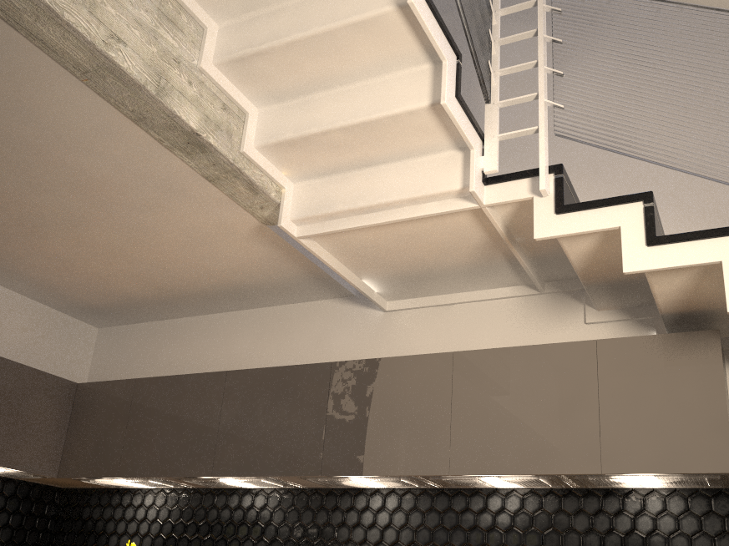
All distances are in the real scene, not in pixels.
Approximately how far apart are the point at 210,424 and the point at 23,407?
1023 mm

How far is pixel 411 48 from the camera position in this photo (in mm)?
2586

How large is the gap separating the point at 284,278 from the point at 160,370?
113 cm

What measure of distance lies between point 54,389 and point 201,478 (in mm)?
1065

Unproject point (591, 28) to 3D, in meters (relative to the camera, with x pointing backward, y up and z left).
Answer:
(-2.76, 0.90, -0.84)

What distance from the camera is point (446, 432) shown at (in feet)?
9.91

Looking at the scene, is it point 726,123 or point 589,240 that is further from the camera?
point 589,240

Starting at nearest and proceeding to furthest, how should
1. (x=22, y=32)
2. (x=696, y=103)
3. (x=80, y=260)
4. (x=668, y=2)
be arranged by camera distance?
(x=22, y=32), (x=696, y=103), (x=668, y=2), (x=80, y=260)

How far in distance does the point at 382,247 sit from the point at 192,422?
1.33 metres

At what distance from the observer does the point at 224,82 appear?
2.80 metres

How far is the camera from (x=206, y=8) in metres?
2.74

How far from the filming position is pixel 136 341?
15.0 ft

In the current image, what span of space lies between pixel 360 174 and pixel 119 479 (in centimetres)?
208

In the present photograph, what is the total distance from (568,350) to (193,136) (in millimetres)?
1645

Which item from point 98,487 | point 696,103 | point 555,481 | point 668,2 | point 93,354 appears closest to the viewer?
point 696,103

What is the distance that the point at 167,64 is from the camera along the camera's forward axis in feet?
8.38

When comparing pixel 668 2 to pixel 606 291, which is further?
pixel 606 291

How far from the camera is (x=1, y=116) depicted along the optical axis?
2.67 m

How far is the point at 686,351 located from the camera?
2.71 metres

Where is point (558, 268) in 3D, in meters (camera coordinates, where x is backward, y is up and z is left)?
(-3.30, 0.02, -0.87)

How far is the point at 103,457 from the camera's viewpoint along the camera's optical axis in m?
3.84

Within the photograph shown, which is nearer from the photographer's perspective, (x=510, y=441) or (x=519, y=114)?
(x=510, y=441)

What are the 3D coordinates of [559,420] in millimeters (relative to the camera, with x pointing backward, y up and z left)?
(-2822, -571, -755)
